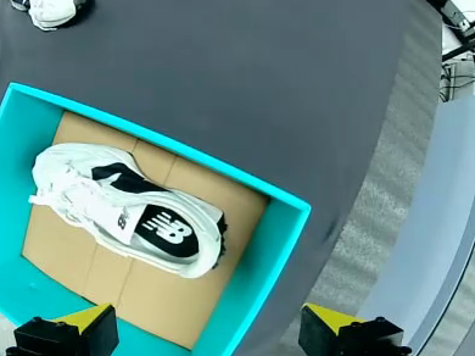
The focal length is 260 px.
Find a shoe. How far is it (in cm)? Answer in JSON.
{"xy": [94, 185], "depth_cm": 26.7}
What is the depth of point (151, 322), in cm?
38.8
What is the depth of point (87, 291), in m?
0.384
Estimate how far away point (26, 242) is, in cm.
37.9
